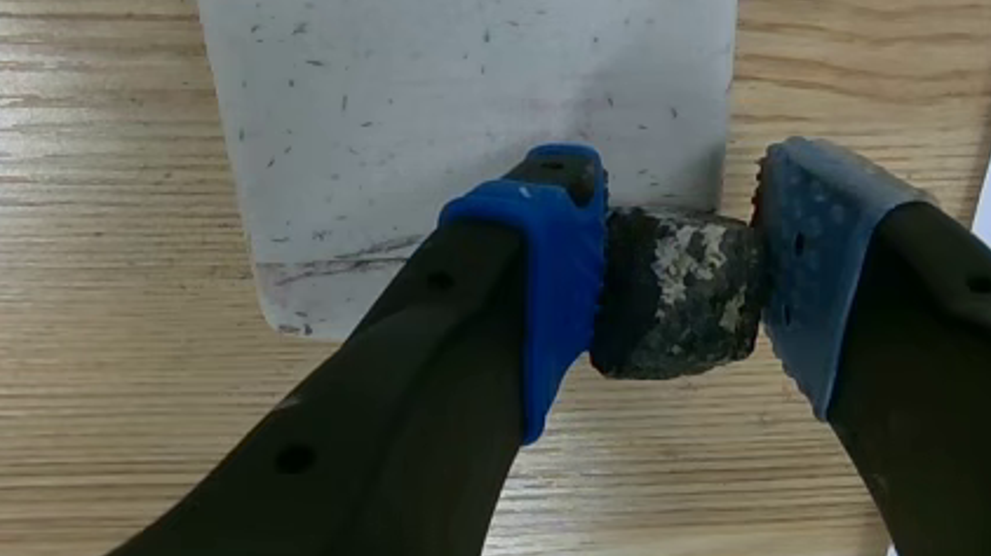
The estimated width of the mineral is 0.02 metres.
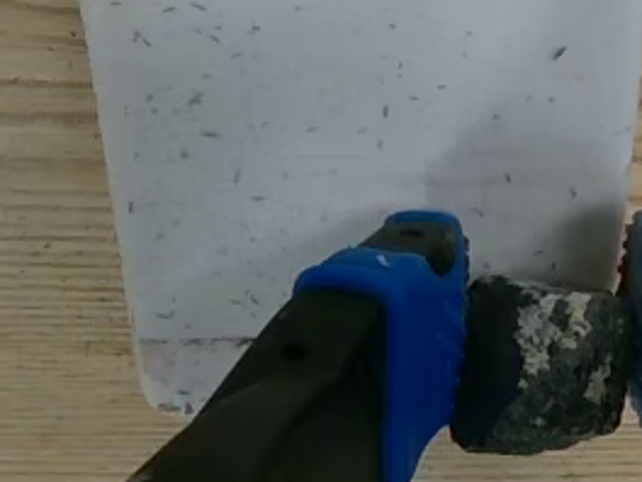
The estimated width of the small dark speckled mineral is 0.02 metres.
